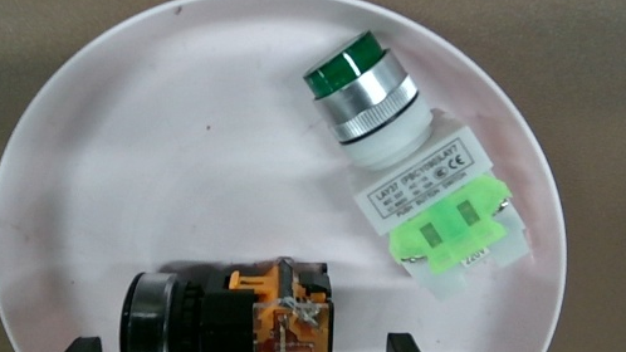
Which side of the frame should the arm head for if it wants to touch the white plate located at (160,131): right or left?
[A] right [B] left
[B] left
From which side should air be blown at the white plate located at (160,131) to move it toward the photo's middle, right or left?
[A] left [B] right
[A] left
